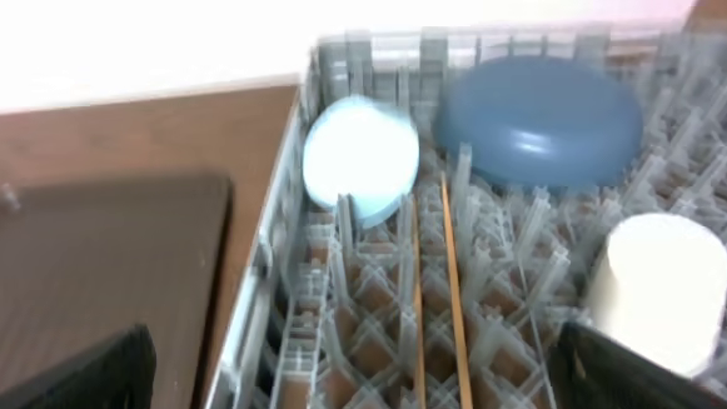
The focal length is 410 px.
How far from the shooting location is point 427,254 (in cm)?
38.4

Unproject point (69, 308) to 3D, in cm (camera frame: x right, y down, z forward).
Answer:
(-28.0, 9.9, 37.1)

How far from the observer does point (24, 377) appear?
0.33m

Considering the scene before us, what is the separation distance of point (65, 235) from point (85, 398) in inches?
18.12

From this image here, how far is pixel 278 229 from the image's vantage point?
333 millimetres

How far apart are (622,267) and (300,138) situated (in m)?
0.28

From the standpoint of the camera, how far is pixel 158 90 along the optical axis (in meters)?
0.61

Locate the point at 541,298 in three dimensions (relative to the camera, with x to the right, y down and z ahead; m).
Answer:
(0.141, 0.075, 0.327)

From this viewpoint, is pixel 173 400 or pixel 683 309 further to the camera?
pixel 173 400

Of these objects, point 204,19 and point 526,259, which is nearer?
point 526,259

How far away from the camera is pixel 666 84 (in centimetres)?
50.5

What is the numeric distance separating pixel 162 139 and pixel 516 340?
1.636ft

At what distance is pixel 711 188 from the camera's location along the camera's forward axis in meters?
0.41

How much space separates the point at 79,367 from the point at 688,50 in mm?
628

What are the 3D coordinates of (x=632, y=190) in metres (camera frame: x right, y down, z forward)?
(0.249, -0.013, 0.384)

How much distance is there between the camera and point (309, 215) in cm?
41.9

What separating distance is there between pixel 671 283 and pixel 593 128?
0.17 meters

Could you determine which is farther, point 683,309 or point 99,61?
point 99,61

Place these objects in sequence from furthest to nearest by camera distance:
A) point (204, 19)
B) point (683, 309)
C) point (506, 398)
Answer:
point (204, 19)
point (506, 398)
point (683, 309)

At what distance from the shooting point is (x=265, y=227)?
0.30m

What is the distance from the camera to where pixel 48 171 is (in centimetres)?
51.2

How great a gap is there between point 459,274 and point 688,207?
23.2 centimetres

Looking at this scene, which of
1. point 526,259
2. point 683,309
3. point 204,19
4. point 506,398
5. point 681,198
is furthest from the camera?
point 204,19
